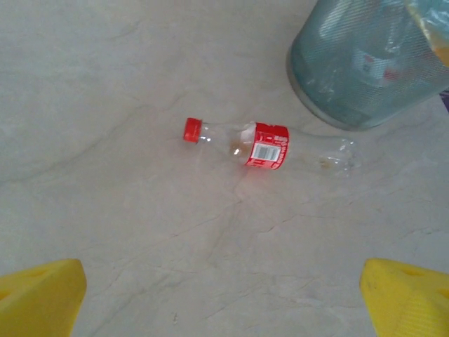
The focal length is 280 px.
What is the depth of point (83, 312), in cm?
28.4
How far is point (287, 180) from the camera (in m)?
0.398
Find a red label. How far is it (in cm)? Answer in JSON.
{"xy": [270, 147], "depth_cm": 33.7}
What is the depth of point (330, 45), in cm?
36.5
